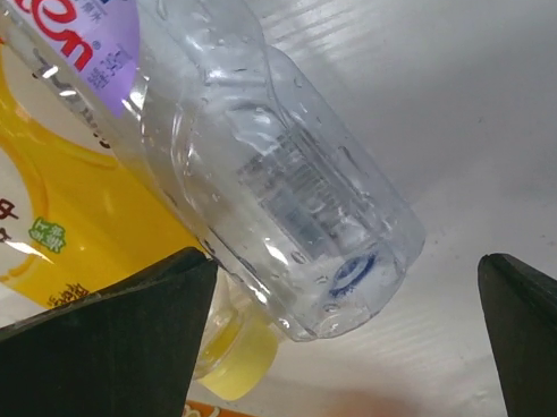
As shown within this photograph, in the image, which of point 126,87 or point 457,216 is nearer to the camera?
point 126,87

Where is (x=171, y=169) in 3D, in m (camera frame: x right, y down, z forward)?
(-0.027, -0.010, 0.133)

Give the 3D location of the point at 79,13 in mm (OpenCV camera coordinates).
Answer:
(-44, -45, 118)

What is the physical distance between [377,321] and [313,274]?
0.227 ft

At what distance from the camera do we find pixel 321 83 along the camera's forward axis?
16.5cm

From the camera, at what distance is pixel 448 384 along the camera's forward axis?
0.651ft

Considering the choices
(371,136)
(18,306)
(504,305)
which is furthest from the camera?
(18,306)

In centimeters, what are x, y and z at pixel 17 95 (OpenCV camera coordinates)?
(-7.0, -3.1, 14.4)

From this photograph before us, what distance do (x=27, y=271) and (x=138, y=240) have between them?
30mm

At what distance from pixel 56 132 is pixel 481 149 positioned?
5.21 inches

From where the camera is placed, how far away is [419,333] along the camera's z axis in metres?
0.19

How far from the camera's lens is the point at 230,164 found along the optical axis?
12.8 centimetres

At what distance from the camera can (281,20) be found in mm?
160

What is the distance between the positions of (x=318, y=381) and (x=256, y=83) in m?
0.14

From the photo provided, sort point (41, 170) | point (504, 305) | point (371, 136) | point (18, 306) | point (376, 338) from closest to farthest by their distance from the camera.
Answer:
point (504, 305), point (41, 170), point (371, 136), point (376, 338), point (18, 306)

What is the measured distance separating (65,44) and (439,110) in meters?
0.11

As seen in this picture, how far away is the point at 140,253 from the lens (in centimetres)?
15.5

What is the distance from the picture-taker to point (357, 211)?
13.8cm

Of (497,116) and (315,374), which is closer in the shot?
(497,116)

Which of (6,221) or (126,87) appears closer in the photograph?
(126,87)

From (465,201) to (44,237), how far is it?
0.437 ft

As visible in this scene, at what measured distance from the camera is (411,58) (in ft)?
0.51

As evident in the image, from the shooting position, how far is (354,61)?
0.523 ft
